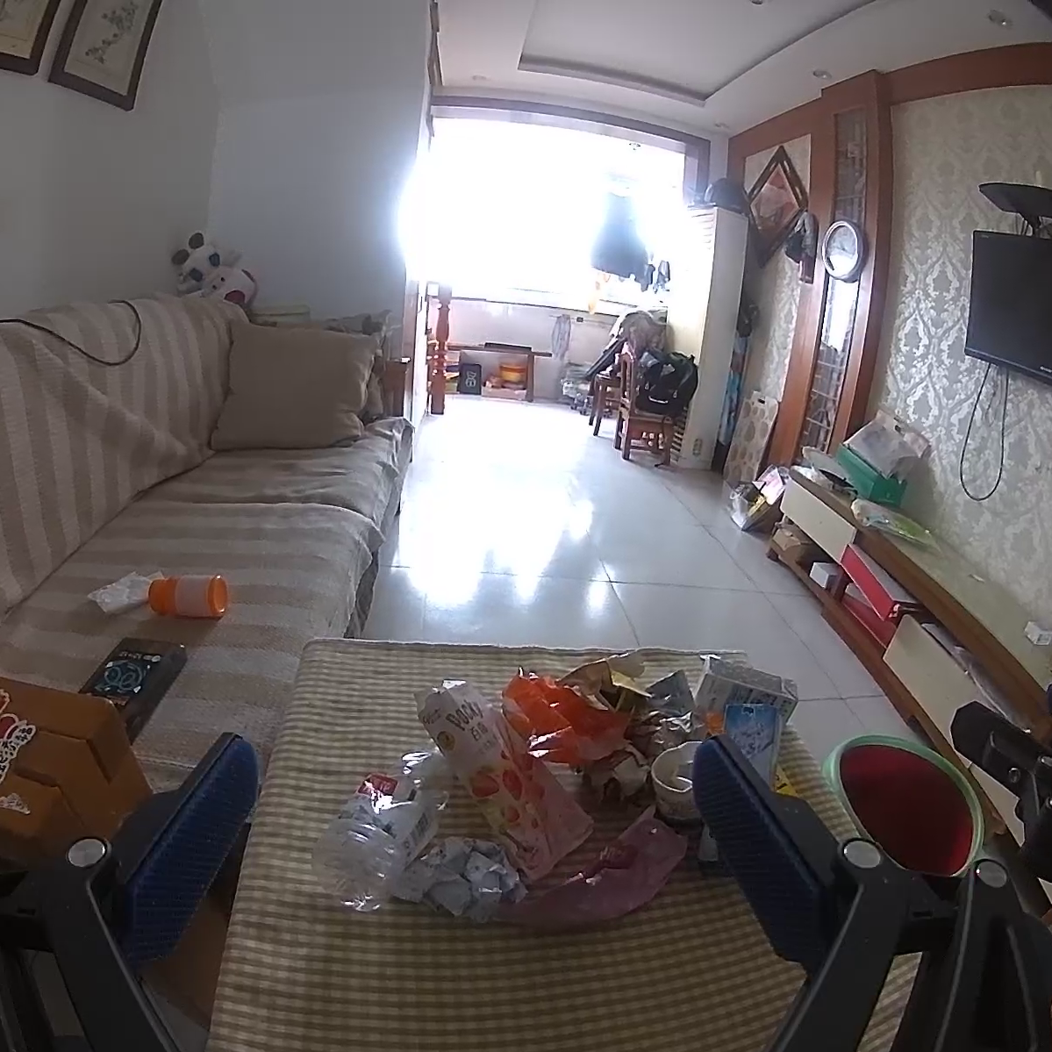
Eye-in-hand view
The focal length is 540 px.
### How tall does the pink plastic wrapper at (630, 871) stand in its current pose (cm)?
3.5 cm.

